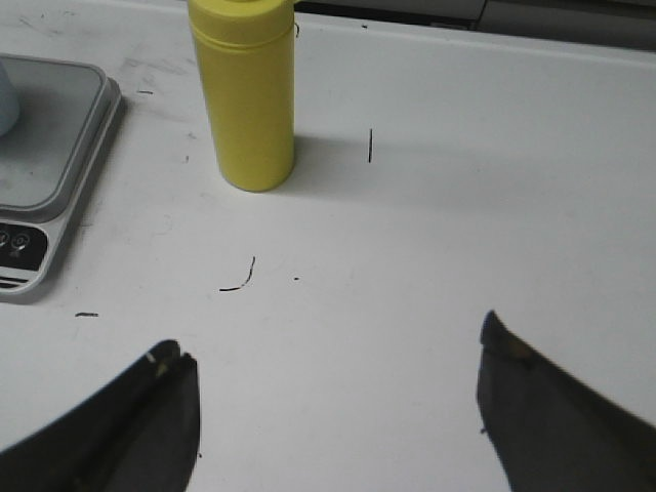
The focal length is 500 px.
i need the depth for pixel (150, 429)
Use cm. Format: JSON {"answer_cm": 9.0}
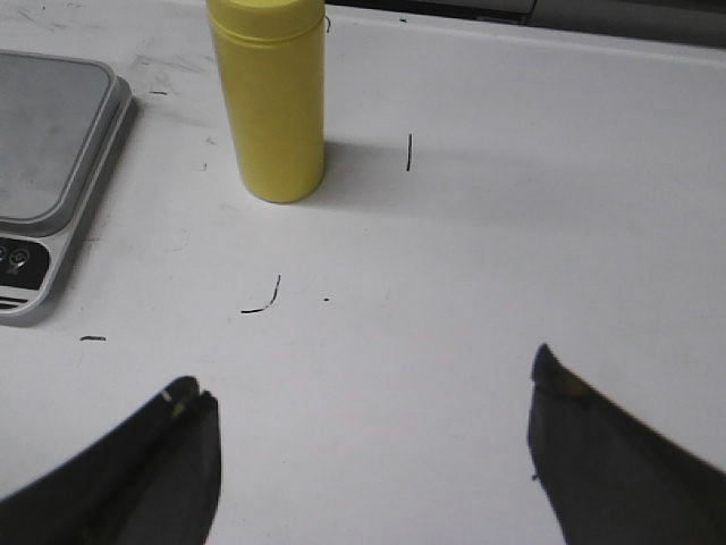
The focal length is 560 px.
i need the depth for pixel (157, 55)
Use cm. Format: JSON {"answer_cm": 48.0}
